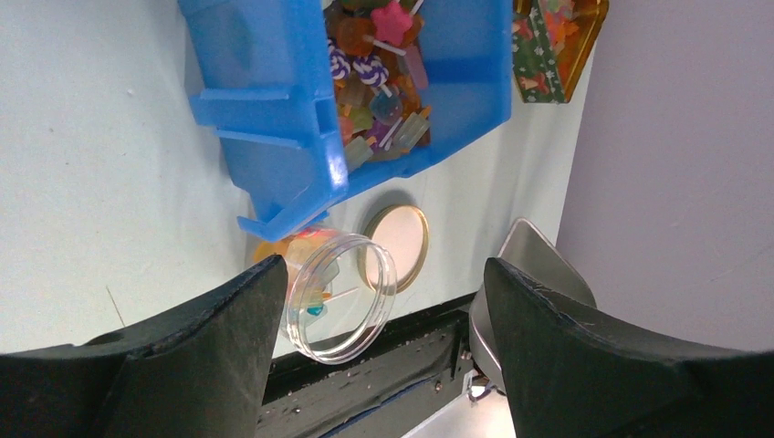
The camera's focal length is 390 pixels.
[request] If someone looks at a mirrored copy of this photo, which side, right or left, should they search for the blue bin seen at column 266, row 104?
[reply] right
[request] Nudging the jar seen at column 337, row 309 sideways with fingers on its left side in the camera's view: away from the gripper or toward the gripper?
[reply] toward the gripper
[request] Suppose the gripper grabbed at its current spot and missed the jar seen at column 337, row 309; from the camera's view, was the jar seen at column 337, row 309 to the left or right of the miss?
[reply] left
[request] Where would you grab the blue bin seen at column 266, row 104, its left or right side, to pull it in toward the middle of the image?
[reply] right
